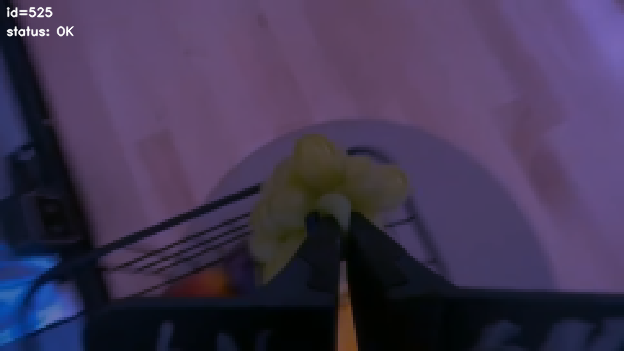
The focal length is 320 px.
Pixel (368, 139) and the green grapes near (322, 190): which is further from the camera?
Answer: pixel (368, 139)
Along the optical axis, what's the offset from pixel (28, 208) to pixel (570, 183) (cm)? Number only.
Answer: 10.4
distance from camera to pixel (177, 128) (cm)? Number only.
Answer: 31.7
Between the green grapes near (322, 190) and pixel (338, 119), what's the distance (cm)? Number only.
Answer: 23.4
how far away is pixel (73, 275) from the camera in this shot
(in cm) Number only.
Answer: 27.1
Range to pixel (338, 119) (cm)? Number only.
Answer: 33.5
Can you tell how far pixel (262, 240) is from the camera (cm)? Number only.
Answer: 12.5
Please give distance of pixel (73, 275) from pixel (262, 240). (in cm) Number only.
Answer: 24.6
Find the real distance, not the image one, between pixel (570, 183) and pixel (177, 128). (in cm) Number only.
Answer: 42.4
